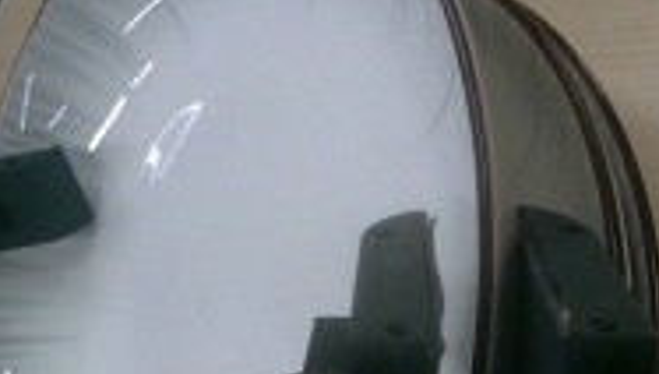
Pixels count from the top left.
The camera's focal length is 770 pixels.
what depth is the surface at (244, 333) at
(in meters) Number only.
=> 0.189
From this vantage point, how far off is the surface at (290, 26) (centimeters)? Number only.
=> 18.8
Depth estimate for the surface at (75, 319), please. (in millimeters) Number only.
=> 218
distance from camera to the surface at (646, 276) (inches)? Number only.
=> 3.9
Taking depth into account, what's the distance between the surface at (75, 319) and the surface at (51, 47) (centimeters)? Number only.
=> 7.6
